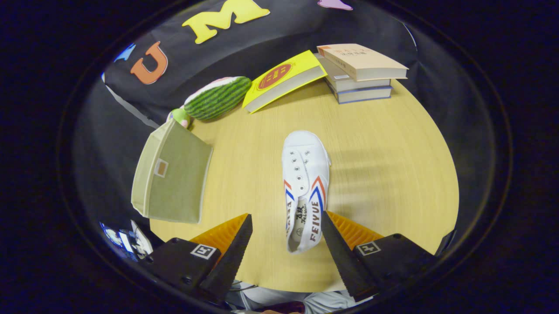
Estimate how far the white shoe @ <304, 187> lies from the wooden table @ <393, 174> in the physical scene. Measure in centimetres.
about 18.1 centimetres

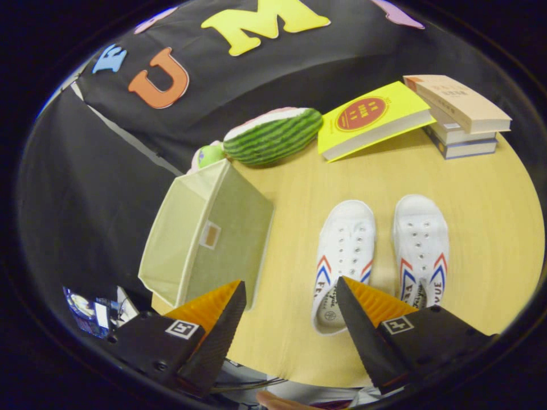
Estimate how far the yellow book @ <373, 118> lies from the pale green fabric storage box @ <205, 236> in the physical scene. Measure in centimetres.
about 40.7 centimetres

